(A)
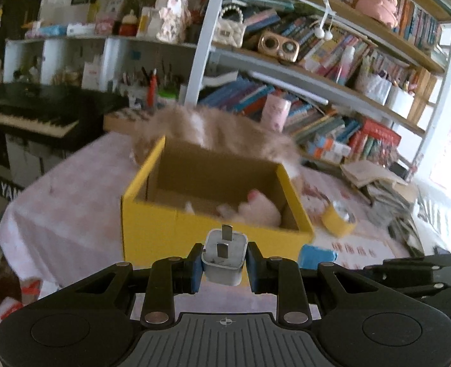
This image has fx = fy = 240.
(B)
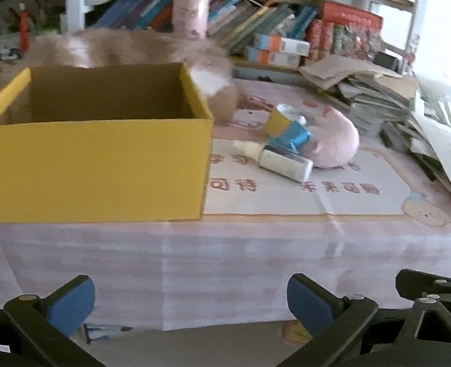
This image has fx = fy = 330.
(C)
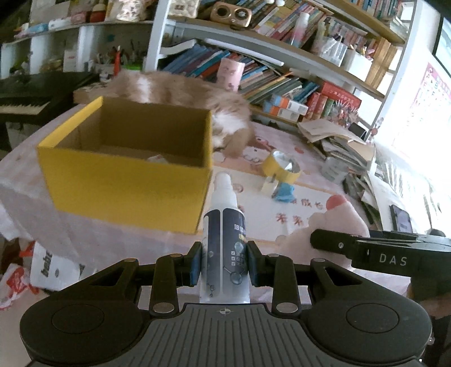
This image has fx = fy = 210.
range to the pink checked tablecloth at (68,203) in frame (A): 36.2 cm
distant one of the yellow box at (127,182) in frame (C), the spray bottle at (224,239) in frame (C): the yellow box
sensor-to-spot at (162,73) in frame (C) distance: 53.3 cm
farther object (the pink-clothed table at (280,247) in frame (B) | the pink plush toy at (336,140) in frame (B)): the pink plush toy
